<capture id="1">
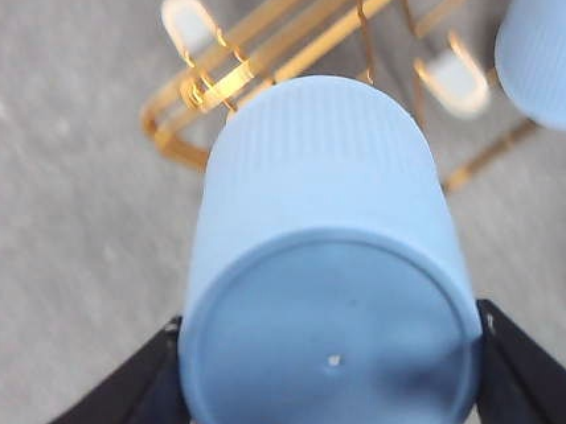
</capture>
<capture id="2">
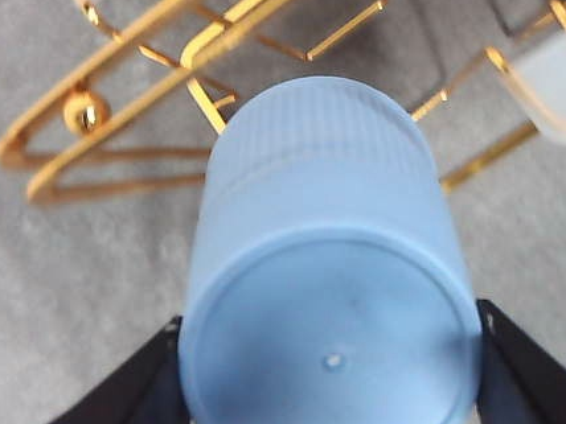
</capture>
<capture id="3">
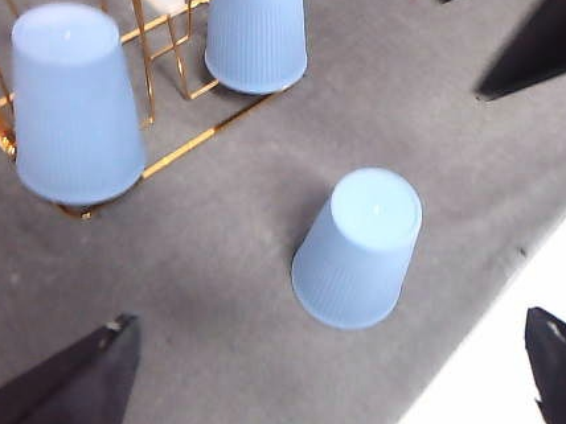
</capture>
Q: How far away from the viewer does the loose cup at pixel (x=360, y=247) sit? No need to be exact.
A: 329 millimetres
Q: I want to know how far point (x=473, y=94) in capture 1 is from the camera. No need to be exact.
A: 231 millimetres
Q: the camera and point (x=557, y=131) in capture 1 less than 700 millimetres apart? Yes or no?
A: yes
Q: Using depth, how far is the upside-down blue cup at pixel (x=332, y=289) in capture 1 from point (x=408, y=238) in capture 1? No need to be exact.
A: 16 millimetres
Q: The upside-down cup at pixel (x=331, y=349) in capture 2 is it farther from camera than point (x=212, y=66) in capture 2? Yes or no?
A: no
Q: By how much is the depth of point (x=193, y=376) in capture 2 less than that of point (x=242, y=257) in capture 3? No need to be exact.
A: 346 millimetres
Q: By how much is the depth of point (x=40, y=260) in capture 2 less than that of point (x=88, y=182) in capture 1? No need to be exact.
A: 105 millimetres
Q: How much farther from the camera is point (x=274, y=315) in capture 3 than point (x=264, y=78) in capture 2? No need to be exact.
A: 138 millimetres
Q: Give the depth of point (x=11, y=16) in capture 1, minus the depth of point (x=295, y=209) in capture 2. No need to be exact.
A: 370 millimetres
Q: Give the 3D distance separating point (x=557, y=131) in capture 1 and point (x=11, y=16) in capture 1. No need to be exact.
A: 406 millimetres
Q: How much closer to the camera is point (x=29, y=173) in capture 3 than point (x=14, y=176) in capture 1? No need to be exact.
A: 60 millimetres
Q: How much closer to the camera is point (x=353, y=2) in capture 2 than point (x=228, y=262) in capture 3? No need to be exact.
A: 172 millimetres
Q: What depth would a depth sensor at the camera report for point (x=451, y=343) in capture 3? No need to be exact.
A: 434 millimetres
